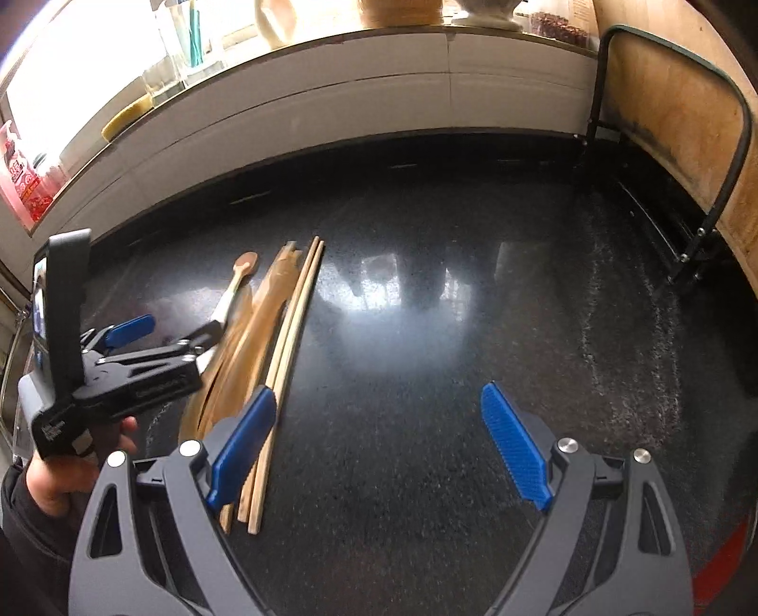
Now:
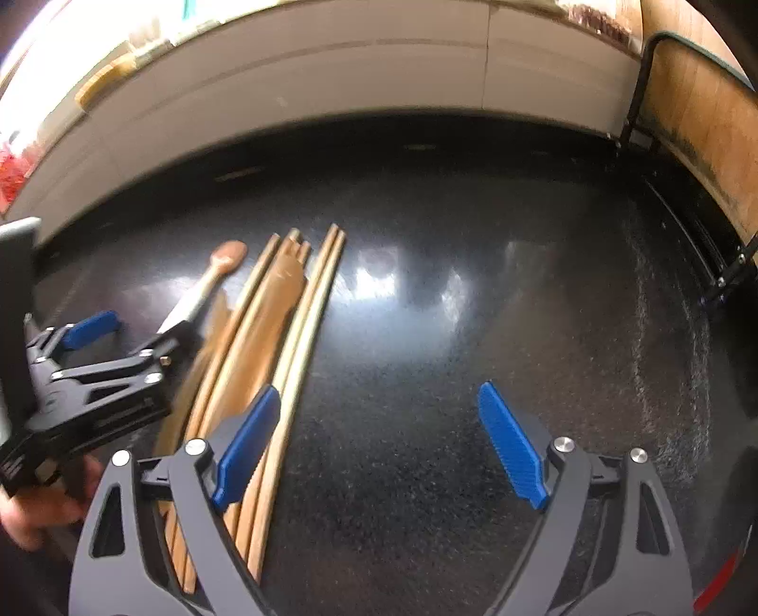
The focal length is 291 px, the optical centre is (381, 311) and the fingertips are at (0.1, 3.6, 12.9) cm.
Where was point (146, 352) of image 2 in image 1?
[182, 341]
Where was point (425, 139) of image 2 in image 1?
[406, 159]
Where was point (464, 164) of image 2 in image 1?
[438, 178]
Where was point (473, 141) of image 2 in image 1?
[447, 157]
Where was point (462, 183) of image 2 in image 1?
[434, 194]
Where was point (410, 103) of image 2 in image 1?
[390, 128]
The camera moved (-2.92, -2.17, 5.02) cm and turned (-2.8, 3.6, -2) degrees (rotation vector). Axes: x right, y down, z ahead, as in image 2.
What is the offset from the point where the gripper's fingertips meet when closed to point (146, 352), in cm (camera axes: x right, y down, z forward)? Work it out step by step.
Match in image 1: (182, 341)
Lens distortion: too large to triangulate
Estimated depth ≈ 11.7 cm
Right of the camera ≈ -12.7 cm
Down from the camera ≈ 2.2 cm
Offset = (right, down, depth) − fingertips = (-12.7, 2.2, 11.7) − (0.1, 3.6, 12.9) = (-12.8, -1.4, -1.2) cm
Is that point where the fingertips would close? no
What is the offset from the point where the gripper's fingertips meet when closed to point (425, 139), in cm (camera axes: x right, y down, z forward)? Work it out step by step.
Match in image 1: (406, 159)
Lens distortion: too large to triangulate
Estimated depth ≈ 25.9 cm
Right of the camera ≈ 4.5 cm
Down from the camera ≈ -17.6 cm
Offset = (right, down, depth) − fingertips = (4.5, -17.6, 25.9) − (0.1, 3.6, 12.9) = (4.4, -21.2, 13.0) cm
Is that point where the fingertips would close? no
